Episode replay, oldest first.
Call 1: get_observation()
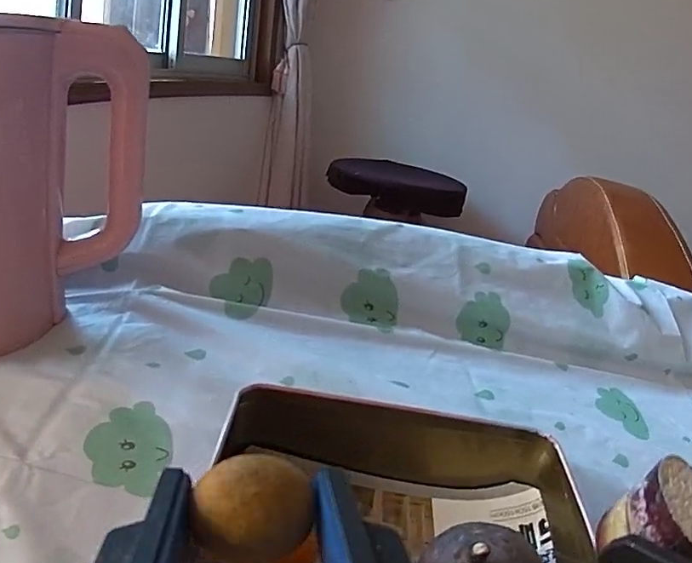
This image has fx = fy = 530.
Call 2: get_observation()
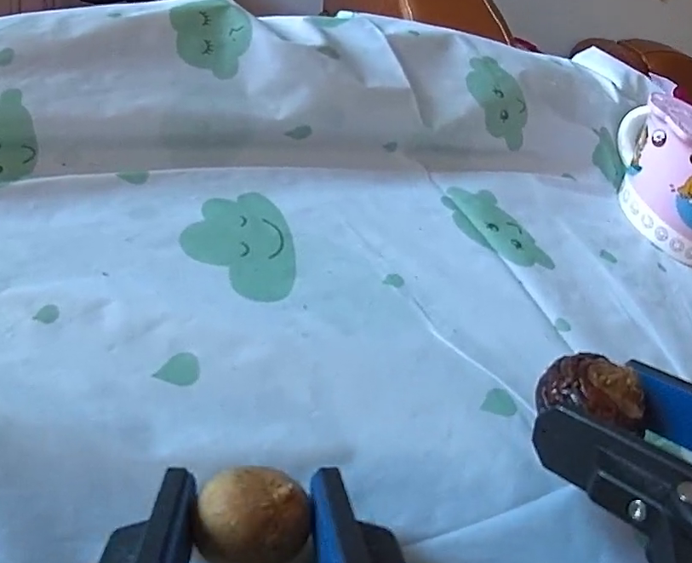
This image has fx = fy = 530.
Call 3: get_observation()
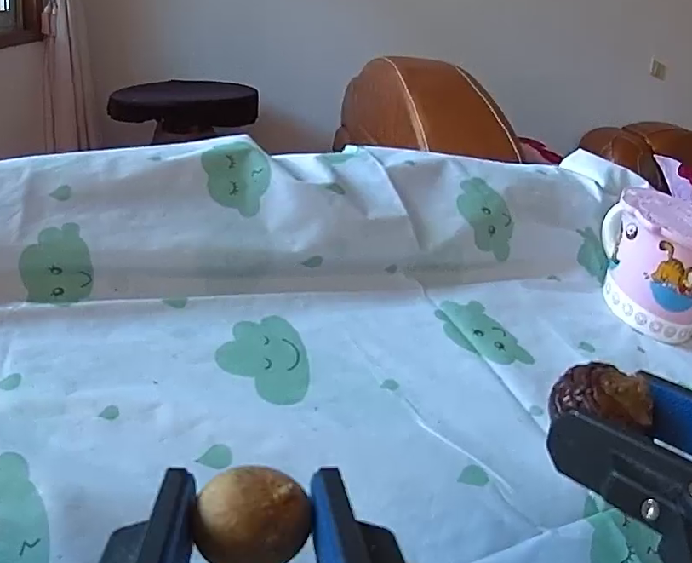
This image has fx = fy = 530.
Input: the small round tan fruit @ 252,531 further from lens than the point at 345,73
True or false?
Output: false
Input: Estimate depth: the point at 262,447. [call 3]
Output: approx. 19.3 centimeters
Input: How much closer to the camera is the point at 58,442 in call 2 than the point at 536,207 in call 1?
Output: 232.9 centimeters
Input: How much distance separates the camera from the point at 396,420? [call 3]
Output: approx. 21.7 centimeters
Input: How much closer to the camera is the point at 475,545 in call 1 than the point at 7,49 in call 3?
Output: 137.8 centimeters
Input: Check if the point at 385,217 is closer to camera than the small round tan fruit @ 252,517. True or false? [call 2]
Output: false
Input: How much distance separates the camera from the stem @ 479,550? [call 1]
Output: approx. 14.8 centimeters
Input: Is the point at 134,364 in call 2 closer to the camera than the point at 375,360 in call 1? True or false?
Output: true
